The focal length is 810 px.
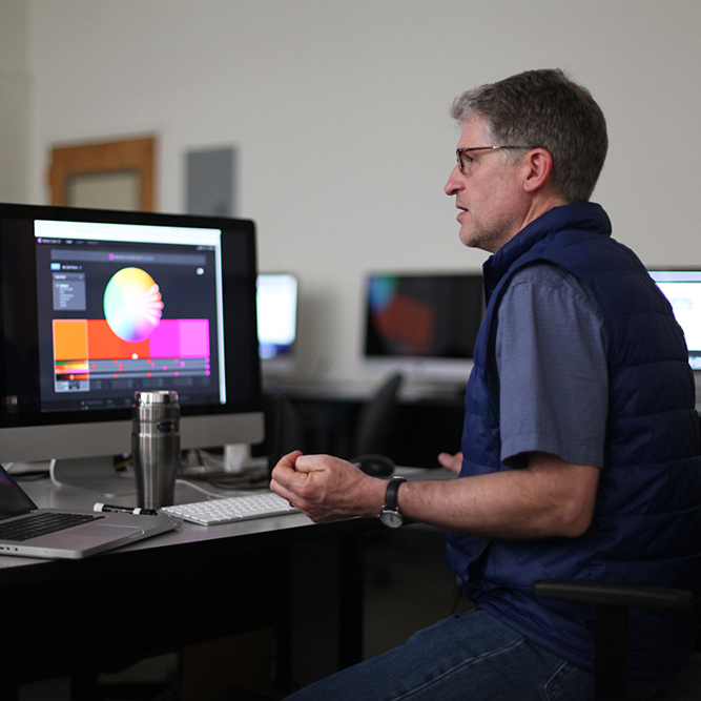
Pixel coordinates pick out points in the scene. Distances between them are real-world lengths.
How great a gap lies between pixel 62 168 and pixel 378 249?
9.05 ft

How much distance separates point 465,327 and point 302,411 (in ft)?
3.11

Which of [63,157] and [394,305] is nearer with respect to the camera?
[394,305]

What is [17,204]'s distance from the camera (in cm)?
142

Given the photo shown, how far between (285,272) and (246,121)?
1067 millimetres

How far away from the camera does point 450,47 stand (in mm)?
4348

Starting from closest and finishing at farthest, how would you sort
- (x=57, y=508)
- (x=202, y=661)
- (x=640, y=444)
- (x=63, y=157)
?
(x=640, y=444)
(x=57, y=508)
(x=202, y=661)
(x=63, y=157)

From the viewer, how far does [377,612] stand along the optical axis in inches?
119

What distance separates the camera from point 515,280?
1.08 m

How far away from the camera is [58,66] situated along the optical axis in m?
5.91

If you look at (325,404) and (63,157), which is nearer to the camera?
(325,404)

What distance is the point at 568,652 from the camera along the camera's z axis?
1.03 meters

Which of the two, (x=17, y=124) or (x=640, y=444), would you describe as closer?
(x=640, y=444)

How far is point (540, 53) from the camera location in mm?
4070

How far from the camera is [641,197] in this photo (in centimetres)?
386

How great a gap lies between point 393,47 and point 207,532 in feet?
12.8

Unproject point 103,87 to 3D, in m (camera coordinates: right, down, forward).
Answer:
(-1.73, -1.84, 5.70)

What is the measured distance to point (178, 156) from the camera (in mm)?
5371

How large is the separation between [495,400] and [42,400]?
816 millimetres

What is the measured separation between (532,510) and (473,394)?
206mm

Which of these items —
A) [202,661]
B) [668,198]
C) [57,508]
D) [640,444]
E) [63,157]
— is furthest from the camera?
[63,157]

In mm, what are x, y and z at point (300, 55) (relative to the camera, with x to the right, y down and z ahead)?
(-302, -1765, 4852)

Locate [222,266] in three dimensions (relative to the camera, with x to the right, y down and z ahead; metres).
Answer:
(-0.26, -0.17, 1.64)
